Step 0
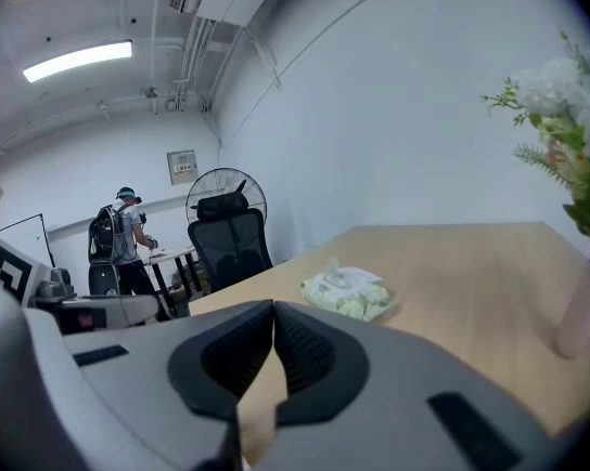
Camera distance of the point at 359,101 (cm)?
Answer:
The camera is 75.4 centimetres from the point at 359,101.
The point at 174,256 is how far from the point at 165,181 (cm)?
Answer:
140.1 centimetres
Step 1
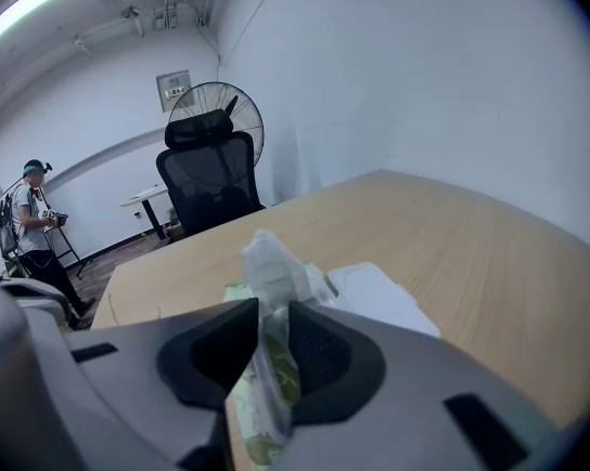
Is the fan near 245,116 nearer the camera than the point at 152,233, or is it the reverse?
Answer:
The fan near 245,116, by the look of it.
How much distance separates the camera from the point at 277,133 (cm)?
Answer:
Approximately 122.6 centimetres.
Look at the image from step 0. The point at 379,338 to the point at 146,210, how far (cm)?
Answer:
~290.0 centimetres
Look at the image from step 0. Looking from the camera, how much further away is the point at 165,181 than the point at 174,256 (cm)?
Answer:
Close to 56.6 centimetres.
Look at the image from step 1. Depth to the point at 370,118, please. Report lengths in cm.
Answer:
Roughly 60.4 centimetres.
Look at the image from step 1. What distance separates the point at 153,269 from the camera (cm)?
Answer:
Estimated at 26.2 centimetres.
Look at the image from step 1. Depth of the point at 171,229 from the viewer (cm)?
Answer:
The camera is 187.7 centimetres from the point at 171,229.
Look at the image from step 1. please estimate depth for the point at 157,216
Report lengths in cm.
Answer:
The point at 157,216 sits about 197.6 centimetres away.
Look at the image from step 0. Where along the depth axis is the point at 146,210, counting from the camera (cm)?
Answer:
186.7 centimetres.
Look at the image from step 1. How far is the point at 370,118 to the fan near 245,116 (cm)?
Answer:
Best guess: 78.7 centimetres.
